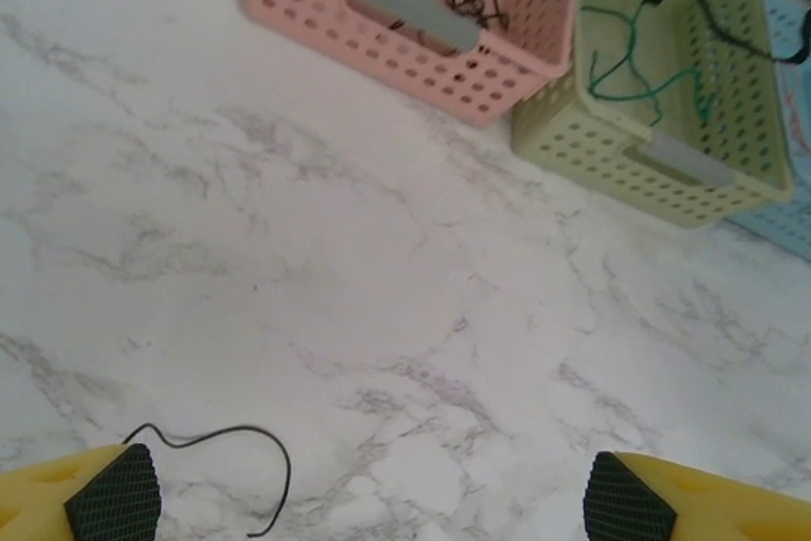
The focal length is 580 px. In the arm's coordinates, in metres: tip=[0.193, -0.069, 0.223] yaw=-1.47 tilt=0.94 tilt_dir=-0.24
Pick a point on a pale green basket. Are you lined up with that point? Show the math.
Pale green basket: pixel (635, 154)
Where the gripper would land if lowered vertically: (188, 500)
Gap right in the picture ≈ 0.273 m
Gap up in the picture ≈ 0.239 m
Picture right, in the arm's axes = (cos(yaw), sin(yaw)) = (cos(-1.47), sin(-1.47)) = (0.101, -0.995)
Picture up, in the arm's axes = (-sin(yaw), cos(yaw)) = (0.995, 0.101)
Move = gap right * picture right + gap up * picture up = 0.273 * (0.101, -0.995) + 0.239 * (0.995, 0.101) = (0.265, -0.247) m
New position = tip + move = (0.193, -0.069) + (0.265, -0.247) = (0.458, -0.316) m
Length of the move = sqrt(0.265^2 + (-0.247)^2) = 0.362 m
Lined up (within 0.02 m)? 0.362 >= 0.02, so no
